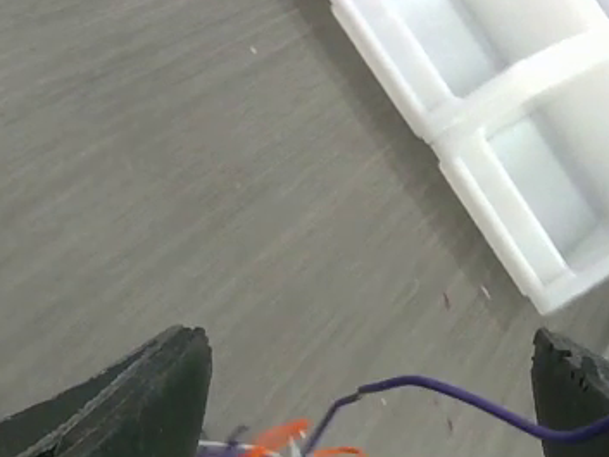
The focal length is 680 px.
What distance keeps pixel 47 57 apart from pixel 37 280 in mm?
106

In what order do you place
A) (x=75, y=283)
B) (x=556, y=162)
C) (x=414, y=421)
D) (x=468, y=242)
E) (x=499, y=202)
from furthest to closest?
(x=556, y=162)
(x=468, y=242)
(x=499, y=202)
(x=414, y=421)
(x=75, y=283)

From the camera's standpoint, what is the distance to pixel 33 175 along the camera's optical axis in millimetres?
288

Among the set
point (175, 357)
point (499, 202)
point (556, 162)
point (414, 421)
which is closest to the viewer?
point (175, 357)

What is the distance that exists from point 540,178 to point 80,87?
1.034 feet

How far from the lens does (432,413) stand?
1.101ft

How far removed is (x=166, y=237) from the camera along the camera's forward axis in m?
0.305

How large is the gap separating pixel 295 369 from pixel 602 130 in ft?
1.032

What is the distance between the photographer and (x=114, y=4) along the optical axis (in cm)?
34.8

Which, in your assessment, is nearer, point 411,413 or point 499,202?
point 411,413

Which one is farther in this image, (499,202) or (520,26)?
(520,26)

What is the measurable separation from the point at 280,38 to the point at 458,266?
0.167 metres

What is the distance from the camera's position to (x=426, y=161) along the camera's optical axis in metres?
0.421

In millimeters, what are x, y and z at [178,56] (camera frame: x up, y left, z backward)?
(86, 62, -355)

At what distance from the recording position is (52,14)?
12.89 inches

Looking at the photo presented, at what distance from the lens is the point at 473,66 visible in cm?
49.4

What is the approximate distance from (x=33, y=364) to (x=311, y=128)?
0.633 feet

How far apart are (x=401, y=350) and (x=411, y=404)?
0.092ft

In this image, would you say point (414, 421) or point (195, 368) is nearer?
point (195, 368)

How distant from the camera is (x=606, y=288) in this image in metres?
0.465

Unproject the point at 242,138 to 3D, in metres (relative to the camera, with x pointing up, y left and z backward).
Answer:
(0.045, 0.030, -0.352)

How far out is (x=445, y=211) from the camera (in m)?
0.409

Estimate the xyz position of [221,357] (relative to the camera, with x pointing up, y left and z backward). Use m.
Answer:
(-0.055, 0.035, -0.293)
